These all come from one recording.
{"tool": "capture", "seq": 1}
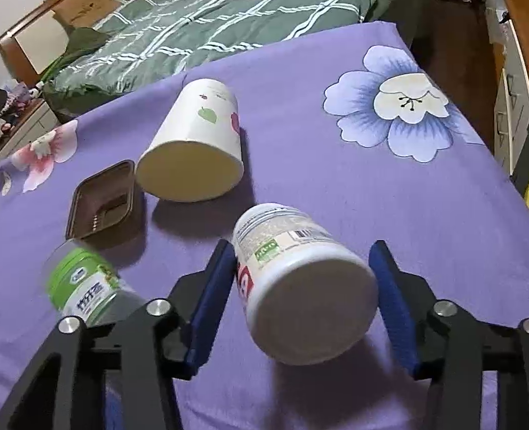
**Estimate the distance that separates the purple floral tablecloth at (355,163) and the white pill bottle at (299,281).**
14.1 cm

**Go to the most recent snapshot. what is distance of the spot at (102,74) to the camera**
107.3 cm

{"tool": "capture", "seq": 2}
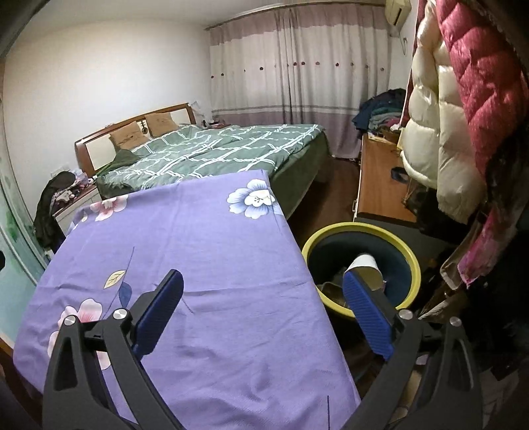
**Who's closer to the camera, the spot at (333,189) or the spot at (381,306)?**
The spot at (381,306)

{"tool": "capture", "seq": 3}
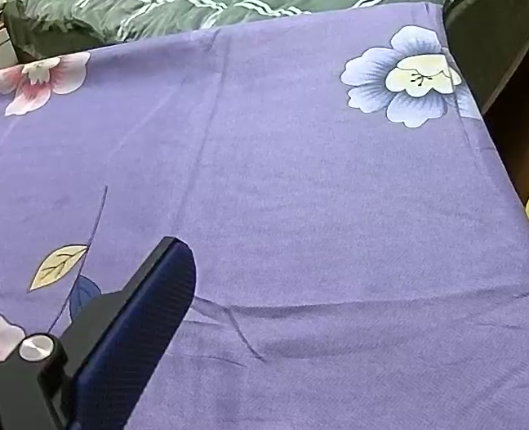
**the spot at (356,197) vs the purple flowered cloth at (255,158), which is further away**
The purple flowered cloth at (255,158)

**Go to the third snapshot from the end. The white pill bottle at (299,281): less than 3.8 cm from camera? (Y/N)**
N

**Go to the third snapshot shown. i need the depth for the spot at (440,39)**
43.4 cm

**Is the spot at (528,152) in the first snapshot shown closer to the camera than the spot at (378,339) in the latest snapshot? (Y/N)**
N

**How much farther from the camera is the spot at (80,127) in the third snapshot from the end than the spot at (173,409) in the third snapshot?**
9.7 cm

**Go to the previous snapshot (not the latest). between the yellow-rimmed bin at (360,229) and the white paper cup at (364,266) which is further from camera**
The yellow-rimmed bin

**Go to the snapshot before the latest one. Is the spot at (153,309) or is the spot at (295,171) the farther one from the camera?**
The spot at (295,171)

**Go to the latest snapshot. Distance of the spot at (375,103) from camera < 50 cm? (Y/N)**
Y

